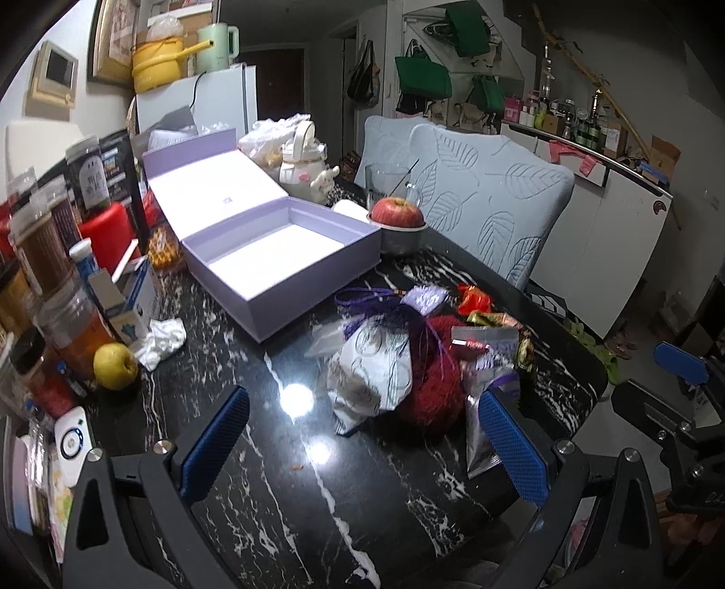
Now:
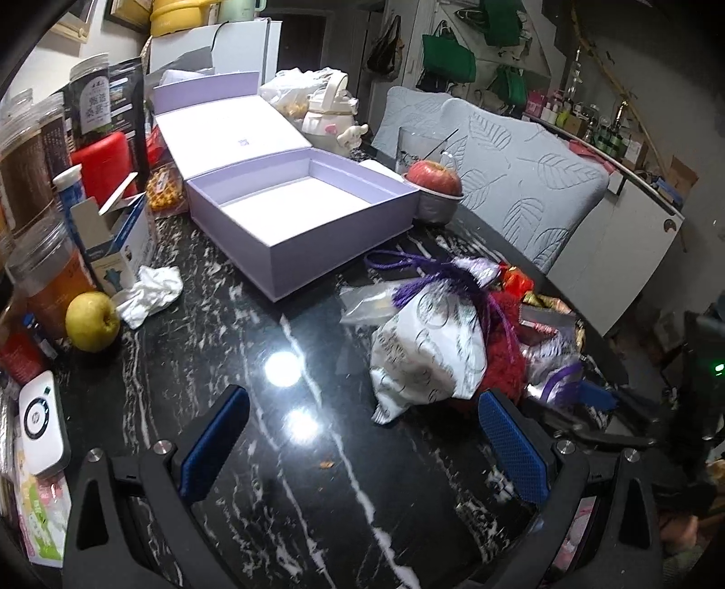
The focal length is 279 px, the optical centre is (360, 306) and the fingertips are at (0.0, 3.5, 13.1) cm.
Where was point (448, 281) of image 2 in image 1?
[382, 315]
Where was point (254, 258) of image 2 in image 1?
[239, 310]
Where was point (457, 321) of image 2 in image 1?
[385, 348]
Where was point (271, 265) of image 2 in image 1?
[251, 315]
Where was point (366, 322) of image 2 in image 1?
[327, 354]
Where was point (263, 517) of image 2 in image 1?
[250, 508]
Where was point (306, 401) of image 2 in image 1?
[283, 419]
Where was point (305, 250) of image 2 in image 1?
[281, 298]
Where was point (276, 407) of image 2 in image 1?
[260, 425]
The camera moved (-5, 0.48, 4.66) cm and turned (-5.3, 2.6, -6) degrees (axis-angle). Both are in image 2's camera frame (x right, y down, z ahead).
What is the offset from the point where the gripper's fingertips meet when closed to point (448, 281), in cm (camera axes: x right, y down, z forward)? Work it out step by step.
In image 1: (382, 315)
Lens distortion: small
Without the rotation = (382, 315) rotated by (5.3, -2.6, 6) degrees = (370, 291)
Disparity in x = 370 - 448 = -78 px
Pixels from centre = 370 - 360 = 10 px
Depth = (focal length * move right - pixels from centre * move ahead) / disparity = (279 * (-5) - 10 * 4.66) / (-78) = (-1395 - 46.6) / (-78) = -1441.6 / (-78) = 18.5 cm
Right of the camera ≈ 6.1 cm
Down from the camera ≈ -1.8 cm
Offset = (right, down, depth) - fingertips = (6.1, -1.8, 18.5) - (0.0, 3.5, 13.1) = (6.1, -5.3, 5.4) cm
If I closed now, would that point be between the fingertips? no
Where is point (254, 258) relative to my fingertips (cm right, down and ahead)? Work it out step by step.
In image 1: (239, 310)
Lens distortion: too large to triangulate
Depth by eye ≈ 23.1 cm
Right of the camera ≈ -9.4 cm
Down from the camera ≈ -4.2 cm
Offset = (right, down, depth) - fingertips = (-9.4, -4.2, 23.1) - (0.0, 3.5, 13.1) = (-9.4, -7.7, 10.0) cm
If I closed now, would that point be between the fingertips? no
